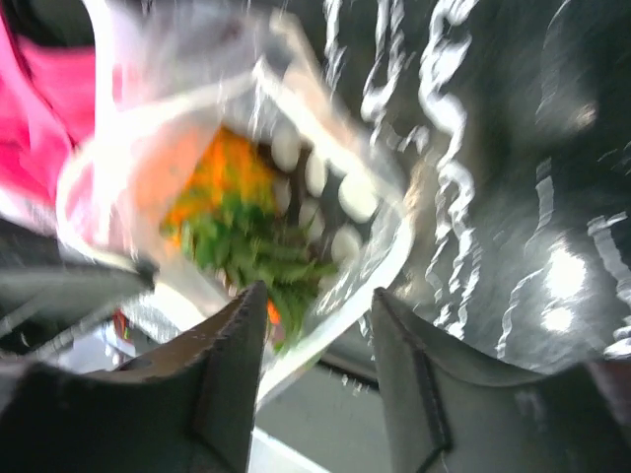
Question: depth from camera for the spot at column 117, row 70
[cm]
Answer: Roughly 23.4 cm.

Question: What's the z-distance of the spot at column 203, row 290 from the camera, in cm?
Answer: Roughly 20.4 cm.

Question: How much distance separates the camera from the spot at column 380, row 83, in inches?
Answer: Roughly 9.4 in.

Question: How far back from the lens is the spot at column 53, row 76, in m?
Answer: Roughly 0.274 m.

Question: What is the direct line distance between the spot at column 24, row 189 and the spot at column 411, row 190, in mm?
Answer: Roughly 400 mm.

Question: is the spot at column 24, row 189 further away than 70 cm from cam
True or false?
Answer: False.

